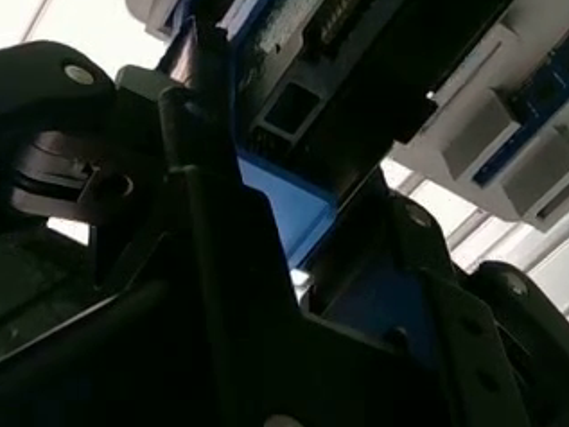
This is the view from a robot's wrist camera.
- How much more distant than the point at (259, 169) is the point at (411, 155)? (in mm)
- ~190mm.
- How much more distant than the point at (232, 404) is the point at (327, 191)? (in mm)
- ~63mm.
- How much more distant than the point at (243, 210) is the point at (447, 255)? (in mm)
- ~31mm.
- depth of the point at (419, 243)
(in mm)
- ~121mm.
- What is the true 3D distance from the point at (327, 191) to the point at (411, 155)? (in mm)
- ~189mm.
